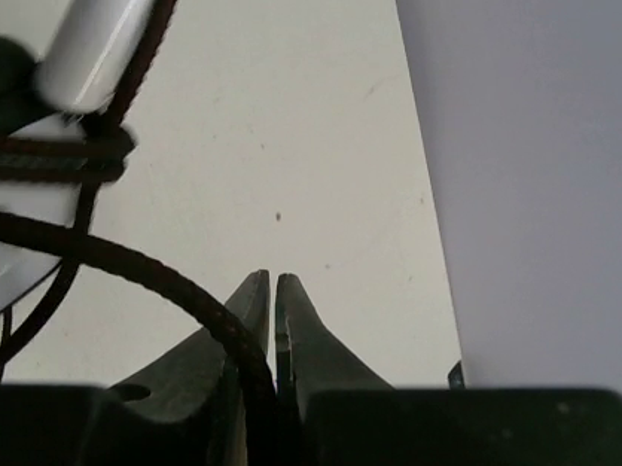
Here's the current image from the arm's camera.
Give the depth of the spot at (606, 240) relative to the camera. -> 530 mm.
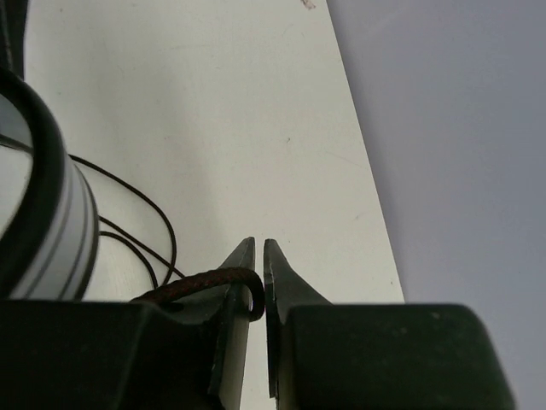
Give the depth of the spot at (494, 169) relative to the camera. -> 444 mm.
